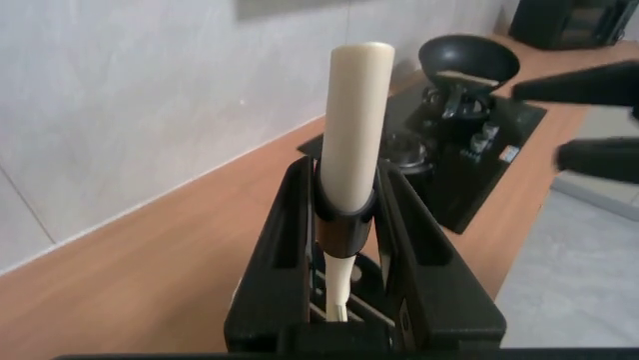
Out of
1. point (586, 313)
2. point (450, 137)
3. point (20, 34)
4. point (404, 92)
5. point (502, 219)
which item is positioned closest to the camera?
point (20, 34)

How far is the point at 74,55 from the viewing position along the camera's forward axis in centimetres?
47.2

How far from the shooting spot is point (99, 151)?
0.558 metres

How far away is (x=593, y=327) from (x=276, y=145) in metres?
1.414

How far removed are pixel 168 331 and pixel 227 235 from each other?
0.183m

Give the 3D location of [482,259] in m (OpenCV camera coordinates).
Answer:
(0.270, 0.122, 0.526)

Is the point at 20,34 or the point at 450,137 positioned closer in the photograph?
the point at 20,34

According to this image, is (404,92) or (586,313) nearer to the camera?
(404,92)

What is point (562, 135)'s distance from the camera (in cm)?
83.8

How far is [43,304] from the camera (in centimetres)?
45.4

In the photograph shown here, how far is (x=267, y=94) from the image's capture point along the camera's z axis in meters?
0.758

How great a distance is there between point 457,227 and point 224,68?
0.539 m

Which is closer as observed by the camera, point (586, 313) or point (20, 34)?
point (20, 34)

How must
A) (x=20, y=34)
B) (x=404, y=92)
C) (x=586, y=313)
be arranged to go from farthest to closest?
(x=586, y=313) > (x=404, y=92) > (x=20, y=34)

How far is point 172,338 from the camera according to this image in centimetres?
42.4

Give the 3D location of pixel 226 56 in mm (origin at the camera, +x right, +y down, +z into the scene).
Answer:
(-179, -252, 635)

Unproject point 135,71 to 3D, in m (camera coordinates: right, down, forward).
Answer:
(-0.305, -0.189, 0.539)

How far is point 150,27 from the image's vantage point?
523 millimetres

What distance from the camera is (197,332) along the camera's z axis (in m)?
0.432

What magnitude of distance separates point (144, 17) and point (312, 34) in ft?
1.151

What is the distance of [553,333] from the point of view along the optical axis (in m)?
1.228

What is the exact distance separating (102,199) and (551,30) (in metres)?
1.619

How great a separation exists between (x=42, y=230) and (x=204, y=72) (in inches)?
15.52
